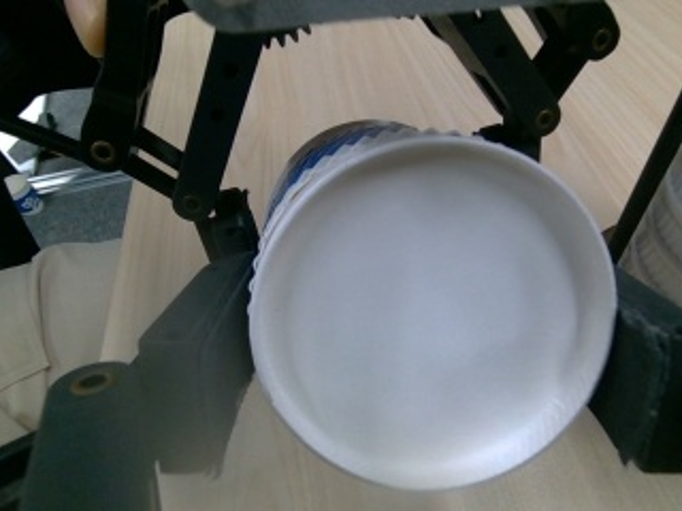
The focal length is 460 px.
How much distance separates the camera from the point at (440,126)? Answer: About 29.3 cm.
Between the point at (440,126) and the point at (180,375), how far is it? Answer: About 26.1 cm.
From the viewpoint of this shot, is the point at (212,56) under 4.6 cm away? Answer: No.
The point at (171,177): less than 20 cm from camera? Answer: Yes.
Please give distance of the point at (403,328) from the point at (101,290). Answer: About 30.0 cm.
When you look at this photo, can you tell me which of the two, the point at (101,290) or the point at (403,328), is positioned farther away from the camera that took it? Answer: The point at (101,290).
